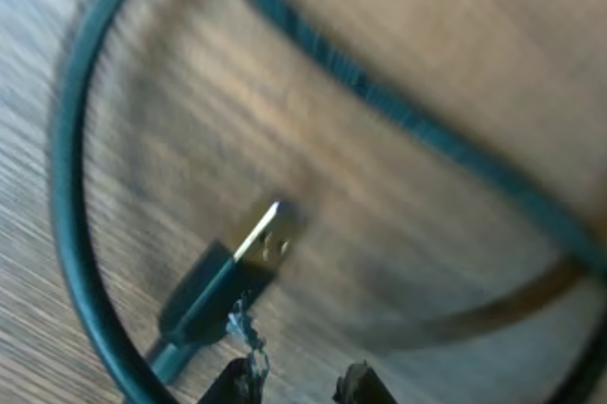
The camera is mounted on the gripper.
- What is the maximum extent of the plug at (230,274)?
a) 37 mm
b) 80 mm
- a
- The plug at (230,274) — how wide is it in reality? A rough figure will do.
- 13 mm.
